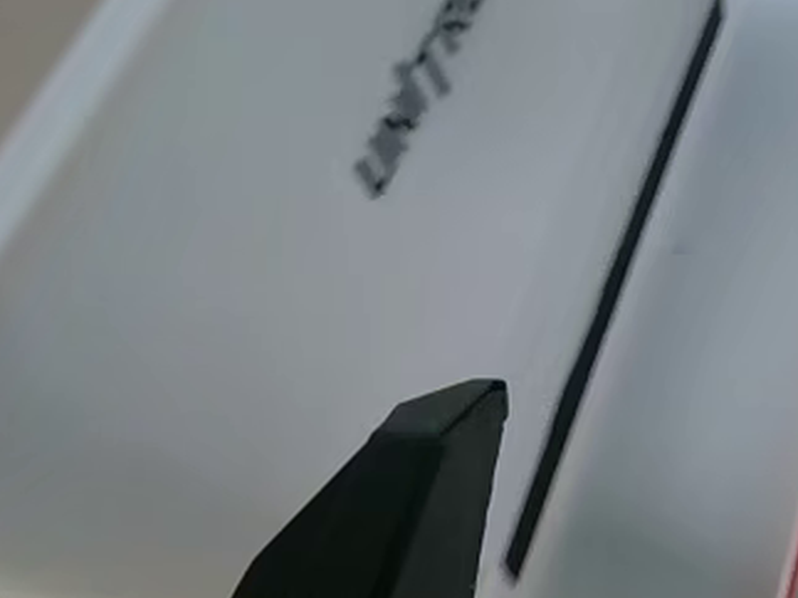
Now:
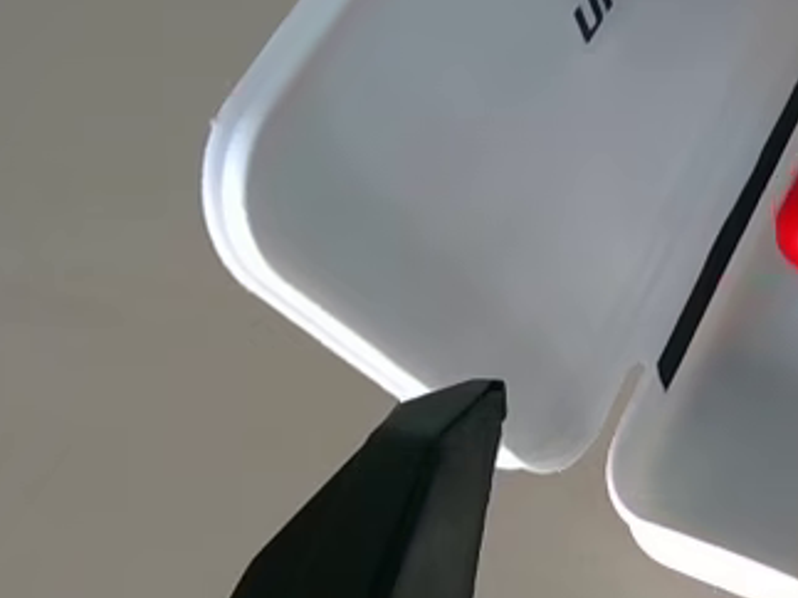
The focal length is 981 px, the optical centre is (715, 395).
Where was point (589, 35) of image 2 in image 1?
[376, 191]
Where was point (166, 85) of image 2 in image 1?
out of view
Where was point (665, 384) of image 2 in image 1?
[514, 580]
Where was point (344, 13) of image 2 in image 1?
[16, 223]
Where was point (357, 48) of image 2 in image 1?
[41, 264]
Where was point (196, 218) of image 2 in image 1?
out of view
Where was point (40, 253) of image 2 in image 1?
out of view
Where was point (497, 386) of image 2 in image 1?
on the gripper
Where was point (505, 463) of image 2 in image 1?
out of view
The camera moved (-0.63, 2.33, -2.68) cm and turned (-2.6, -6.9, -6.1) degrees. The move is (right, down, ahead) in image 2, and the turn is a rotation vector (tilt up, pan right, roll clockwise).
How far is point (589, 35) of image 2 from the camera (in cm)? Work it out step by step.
In image 1: (376, 191)
Lens distortion: small
With the camera's turn undone = (376, 191) rotated by (2.6, 6.9, 6.1) degrees = (525, 123)
Shift in y = 123 - 35 = 88 px
Pixels from centre = 123 - 395 = -272 px
Depth = (focal length × move down - pixels from centre × move ahead) / shift = (981 × 2.33 - (-272) × (-2.68)) / 88 = (2285.73 - 728.96) / 88 = 1556.77 / 88 = 17.7 cm
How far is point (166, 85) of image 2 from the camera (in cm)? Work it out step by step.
In image 1: out of view, so can't triangulate
Estimated depth ≈ 30.0 cm
